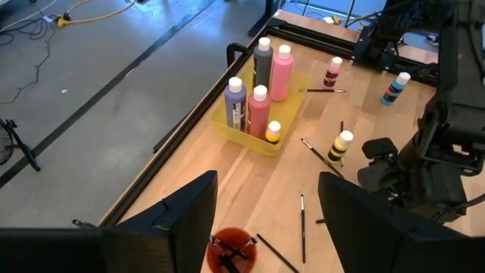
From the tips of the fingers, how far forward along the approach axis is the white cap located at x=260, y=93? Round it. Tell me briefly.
Close to 41 centimeters.

